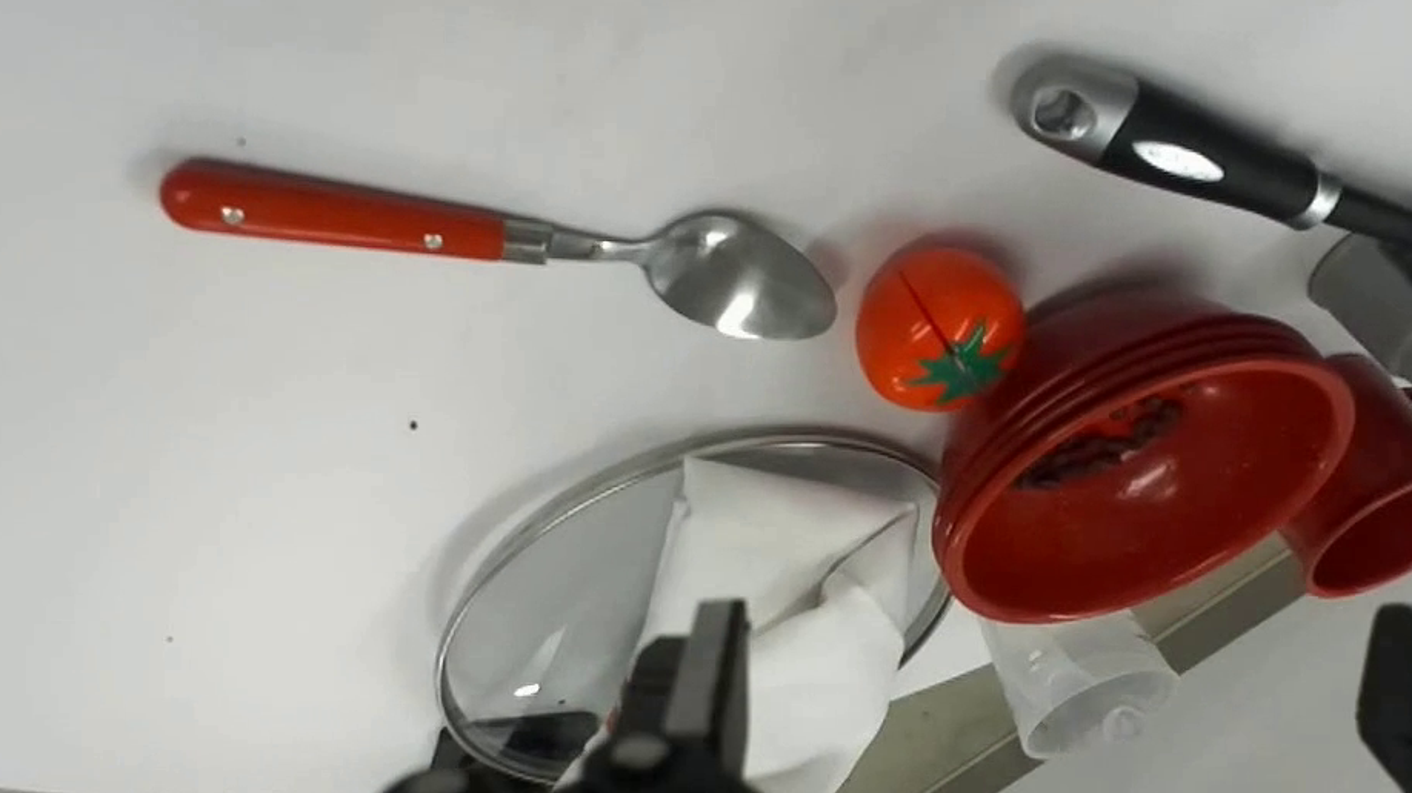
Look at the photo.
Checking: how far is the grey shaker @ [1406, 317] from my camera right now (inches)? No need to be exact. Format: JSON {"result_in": 17}
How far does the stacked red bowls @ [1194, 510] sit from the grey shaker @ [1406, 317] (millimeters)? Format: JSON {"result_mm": 111}
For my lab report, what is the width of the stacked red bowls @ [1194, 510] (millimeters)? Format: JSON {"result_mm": 148}
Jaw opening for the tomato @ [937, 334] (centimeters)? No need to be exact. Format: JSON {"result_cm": 6}
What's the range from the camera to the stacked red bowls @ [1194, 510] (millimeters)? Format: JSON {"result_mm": 484}
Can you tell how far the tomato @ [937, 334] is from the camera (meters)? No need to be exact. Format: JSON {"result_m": 0.37}
